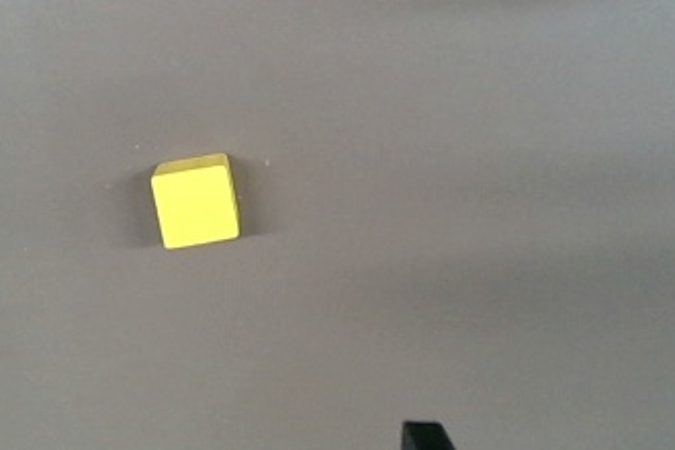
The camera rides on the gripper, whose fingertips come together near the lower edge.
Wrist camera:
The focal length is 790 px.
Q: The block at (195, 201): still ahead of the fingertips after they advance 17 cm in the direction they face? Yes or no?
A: Yes.
